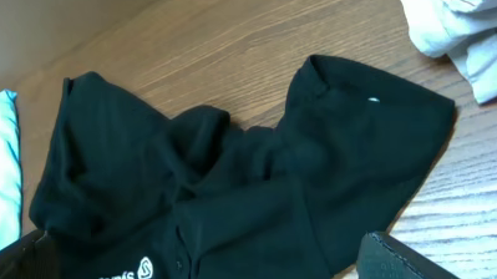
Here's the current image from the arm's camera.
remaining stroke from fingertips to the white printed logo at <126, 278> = 0.230 meters
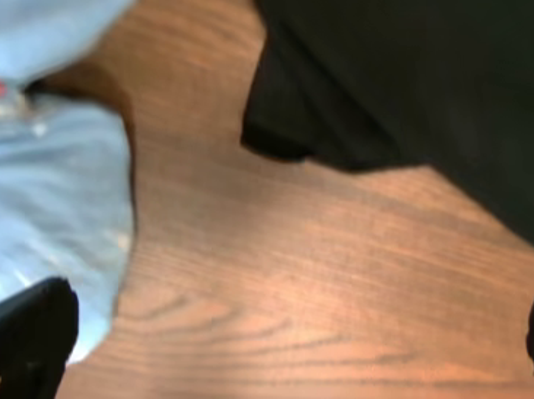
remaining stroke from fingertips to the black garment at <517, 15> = 0.169 meters
